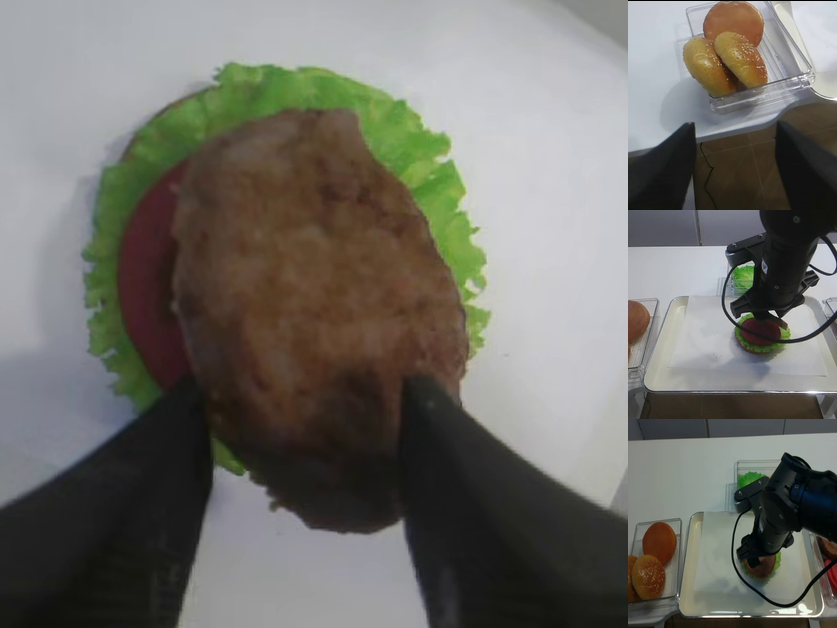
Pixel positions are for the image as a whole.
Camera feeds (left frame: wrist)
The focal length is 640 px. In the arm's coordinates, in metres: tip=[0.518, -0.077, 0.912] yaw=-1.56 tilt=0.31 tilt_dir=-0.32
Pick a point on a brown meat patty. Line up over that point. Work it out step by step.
Brown meat patty: pixel (313, 308)
Spot straight below the gripper: (307, 425)
Gap right in the picture ≈ 0.000 m
Gap up in the picture ≈ 0.023 m
Picture right, in the arm's axes = (cos(yaw), sin(yaw)) = (cos(-1.56), sin(-1.56)) = (0.011, -1.000)
Picture up, in the arm's axes = (-sin(yaw), cos(yaw)) = (1.000, 0.011)
Move = gap right × picture right + gap up × picture up = 0.000 × (0.011, -1.000) + 0.023 × (1.000, 0.011) = (0.023, 0.000) m
Target = tip + move = (0.518, -0.077) + (0.023, 0.000) = (0.541, -0.077) m
Length of the move = √(0.023² + 0.000²) = 0.023 m
Already lined up (within 0.02 m)? 0.023 ≥ 0.02, so no
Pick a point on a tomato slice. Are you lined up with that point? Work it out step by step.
Tomato slice: pixel (148, 283)
Spot straight below the gripper: (307, 425)
Gap right in the picture ≈ -0.036 m
Gap up in the picture ≈ 0.024 m
Picture right, in the arm's axes = (cos(yaw), sin(yaw)) = (cos(-1.56), sin(-1.56)) = (0.011, -1.000)
Picture up, in the arm's axes = (-sin(yaw), cos(yaw)) = (1.000, 0.011)
Move = gap right × picture right + gap up × picture up = -0.036 × (0.011, -1.000) + 0.024 × (1.000, 0.011) = (0.024, 0.036) m
Target = tip + move = (0.518, -0.077) + (0.024, 0.036) = (0.542, -0.041) m
Length of the move = √(0.024² + 0.036²) = 0.043 m
Lined up (within 0.02 m)? 0.043 ≥ 0.02, so no
